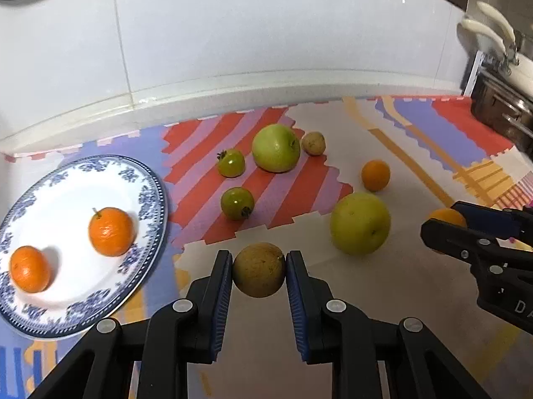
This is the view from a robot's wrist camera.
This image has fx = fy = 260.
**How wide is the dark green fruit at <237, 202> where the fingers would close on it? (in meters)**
Probably around 0.028 meters.

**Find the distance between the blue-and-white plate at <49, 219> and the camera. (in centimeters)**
Roughly 20.6 centimeters from the viewpoint.

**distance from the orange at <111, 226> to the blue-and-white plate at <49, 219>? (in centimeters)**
I get 11.7 centimeters.

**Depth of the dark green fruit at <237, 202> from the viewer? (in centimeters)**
Its depth is about 20.9 centimeters.

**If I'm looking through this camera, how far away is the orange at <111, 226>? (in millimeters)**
Roughly 171 millimeters from the viewpoint.

